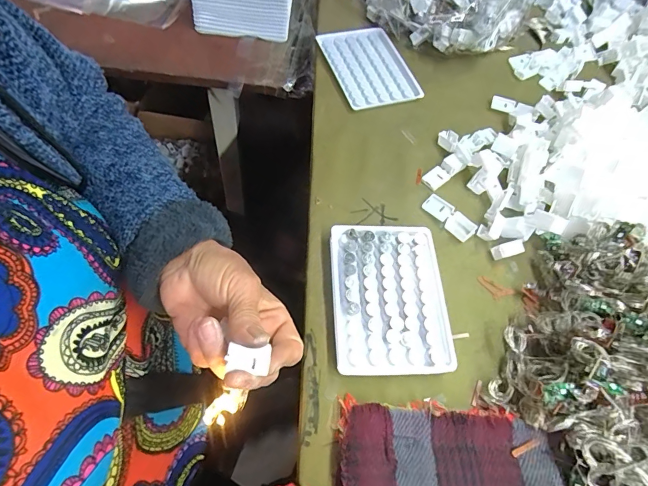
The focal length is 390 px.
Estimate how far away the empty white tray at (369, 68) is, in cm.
47.7
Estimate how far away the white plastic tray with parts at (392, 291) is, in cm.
33.6
